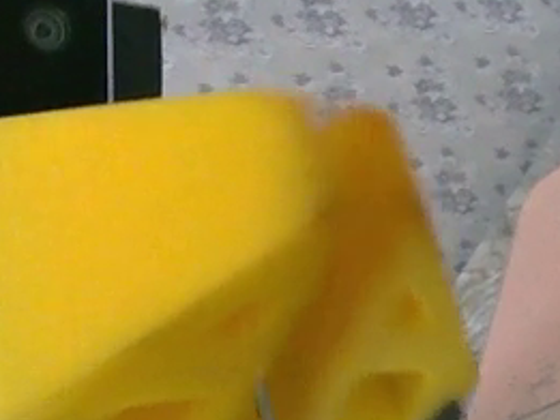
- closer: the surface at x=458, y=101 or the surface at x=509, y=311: the surface at x=509, y=311
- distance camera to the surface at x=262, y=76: 73 centimetres
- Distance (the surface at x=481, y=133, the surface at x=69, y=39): 66 centimetres
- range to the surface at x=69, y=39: 14 centimetres
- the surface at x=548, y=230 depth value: 41 centimetres
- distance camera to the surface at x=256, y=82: 73 centimetres
